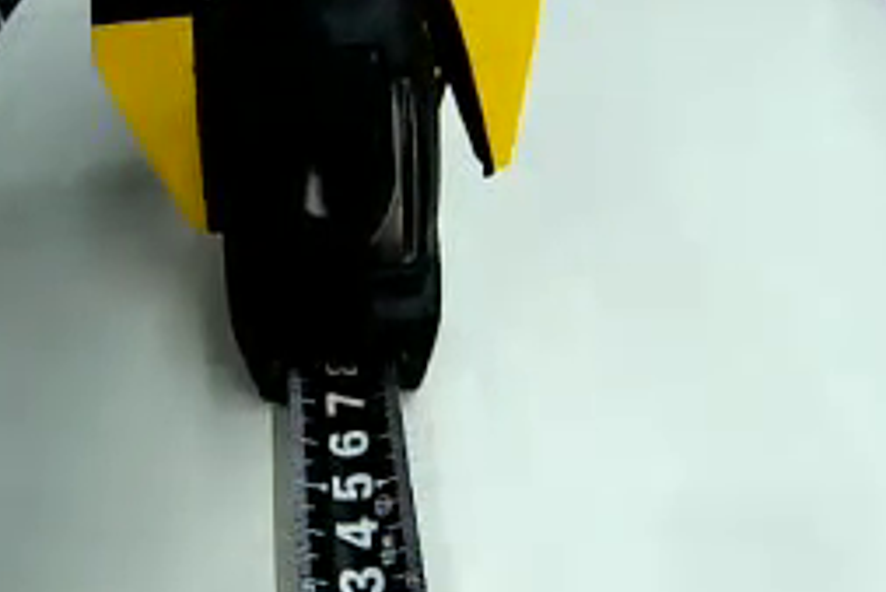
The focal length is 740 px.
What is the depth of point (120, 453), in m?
0.161
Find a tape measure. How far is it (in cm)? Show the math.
Location: (358, 569)
Opposite edges: (295, 568), (416, 555)
Size in the image = sqrt((416 - 295)**2 + (568 - 555)**2) = 122 px
Physical size ~ 2.2 cm
Distance from the camera = focal length * physical size / size in the image = 740 * 2.2 / 122 = 13.3 cm
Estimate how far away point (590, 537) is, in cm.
14.7
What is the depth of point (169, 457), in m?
0.161
